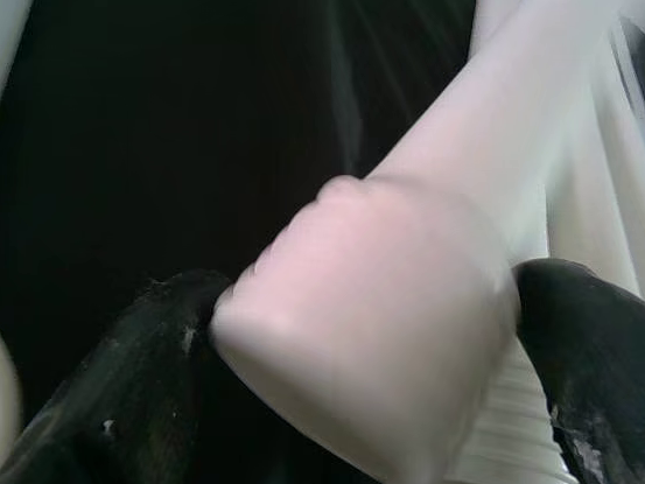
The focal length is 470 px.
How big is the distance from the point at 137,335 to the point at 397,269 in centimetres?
4.2

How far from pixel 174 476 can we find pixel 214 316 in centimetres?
2.6

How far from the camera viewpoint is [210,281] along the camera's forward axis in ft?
0.278

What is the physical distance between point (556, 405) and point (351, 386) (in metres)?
0.032

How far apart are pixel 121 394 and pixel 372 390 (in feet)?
0.115

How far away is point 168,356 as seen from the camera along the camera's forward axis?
2.79 inches

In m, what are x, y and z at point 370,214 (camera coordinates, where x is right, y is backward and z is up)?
(0.009, -0.083, 0.005)

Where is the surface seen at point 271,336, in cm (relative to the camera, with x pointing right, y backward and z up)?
(-0.8, -7.4, -1.5)

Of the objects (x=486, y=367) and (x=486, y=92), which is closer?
(x=486, y=367)

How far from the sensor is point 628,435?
0.195 ft

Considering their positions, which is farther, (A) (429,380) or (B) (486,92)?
(B) (486,92)

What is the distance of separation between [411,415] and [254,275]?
35mm

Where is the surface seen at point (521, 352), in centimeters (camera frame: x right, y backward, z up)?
(3.7, -8.6, -2.0)

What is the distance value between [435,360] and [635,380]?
2.7 centimetres

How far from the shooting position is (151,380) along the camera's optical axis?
67mm

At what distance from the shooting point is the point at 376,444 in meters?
0.071

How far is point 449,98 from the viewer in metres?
0.124

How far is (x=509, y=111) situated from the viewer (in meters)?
0.119

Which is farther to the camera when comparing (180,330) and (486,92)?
(486,92)

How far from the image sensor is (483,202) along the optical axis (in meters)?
0.098

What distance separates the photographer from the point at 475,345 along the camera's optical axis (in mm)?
78
